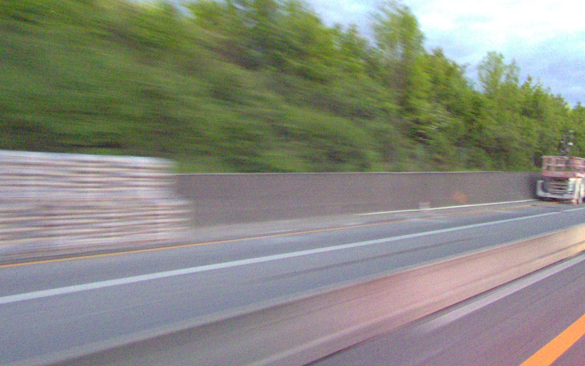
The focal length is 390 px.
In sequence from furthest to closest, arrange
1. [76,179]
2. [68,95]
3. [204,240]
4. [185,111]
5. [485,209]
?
1. [485,209]
2. [185,111]
3. [68,95]
4. [204,240]
5. [76,179]

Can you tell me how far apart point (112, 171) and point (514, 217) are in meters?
14.2

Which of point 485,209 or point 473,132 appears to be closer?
point 485,209

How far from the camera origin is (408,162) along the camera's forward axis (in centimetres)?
2102

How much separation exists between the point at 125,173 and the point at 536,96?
50.1 metres

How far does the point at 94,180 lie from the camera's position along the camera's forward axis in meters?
7.41

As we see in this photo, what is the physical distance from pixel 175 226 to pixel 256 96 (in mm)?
6142

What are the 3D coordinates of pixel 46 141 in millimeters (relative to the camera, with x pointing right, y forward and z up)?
(-6267, 9889, 1028)

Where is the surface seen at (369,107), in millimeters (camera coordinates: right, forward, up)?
(3887, 19471, 3648)

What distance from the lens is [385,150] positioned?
2025cm

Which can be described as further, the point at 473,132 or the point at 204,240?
the point at 473,132

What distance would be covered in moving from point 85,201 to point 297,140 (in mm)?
8567

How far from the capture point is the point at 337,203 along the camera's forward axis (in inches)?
543

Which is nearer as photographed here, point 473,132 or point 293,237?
point 293,237

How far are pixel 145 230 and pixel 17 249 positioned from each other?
222 cm

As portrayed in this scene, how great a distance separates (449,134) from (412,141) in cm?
365

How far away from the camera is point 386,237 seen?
987 cm

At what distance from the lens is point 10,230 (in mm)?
6625

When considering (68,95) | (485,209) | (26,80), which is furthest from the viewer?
(485,209)

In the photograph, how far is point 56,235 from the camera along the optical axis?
713 cm

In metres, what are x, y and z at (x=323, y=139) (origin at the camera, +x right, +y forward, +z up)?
(1.25, 15.78, 1.72)

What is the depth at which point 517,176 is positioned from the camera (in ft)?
82.2

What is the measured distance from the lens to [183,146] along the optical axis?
1208 cm
